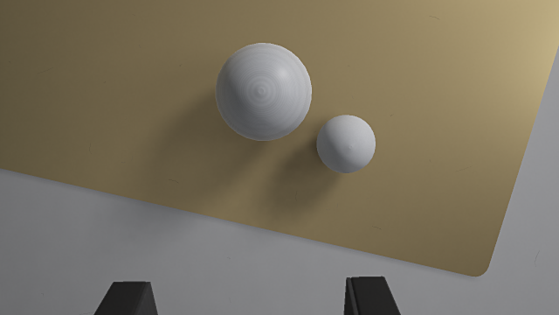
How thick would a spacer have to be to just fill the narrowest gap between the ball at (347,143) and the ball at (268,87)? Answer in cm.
1.6
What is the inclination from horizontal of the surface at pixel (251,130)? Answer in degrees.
54
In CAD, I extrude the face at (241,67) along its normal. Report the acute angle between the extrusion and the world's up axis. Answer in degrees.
36
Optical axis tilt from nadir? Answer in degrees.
7
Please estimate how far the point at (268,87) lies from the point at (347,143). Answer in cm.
6.8
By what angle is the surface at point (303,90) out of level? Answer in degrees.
56
